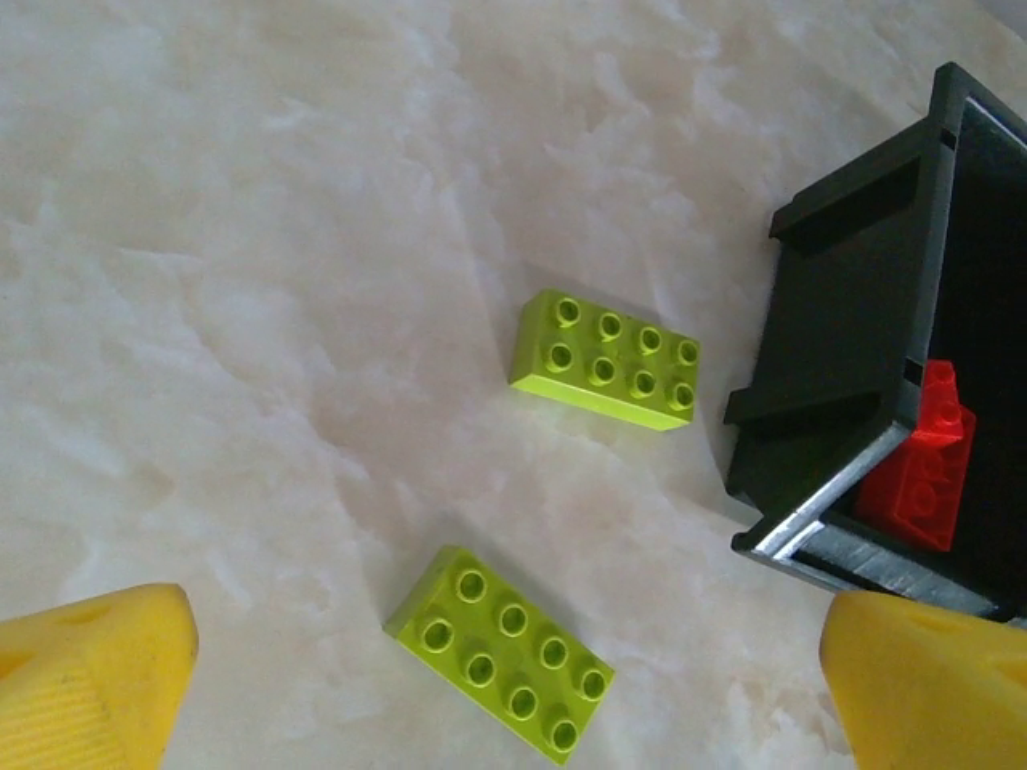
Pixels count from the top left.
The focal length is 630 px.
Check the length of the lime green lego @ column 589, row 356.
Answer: 64 millimeters
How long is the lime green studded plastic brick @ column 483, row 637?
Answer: 65 millimeters
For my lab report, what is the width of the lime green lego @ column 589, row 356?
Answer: 34 millimeters
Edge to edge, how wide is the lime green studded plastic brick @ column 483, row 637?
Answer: 30 millimeters
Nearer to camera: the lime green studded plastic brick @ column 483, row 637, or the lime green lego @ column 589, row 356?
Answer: the lime green studded plastic brick
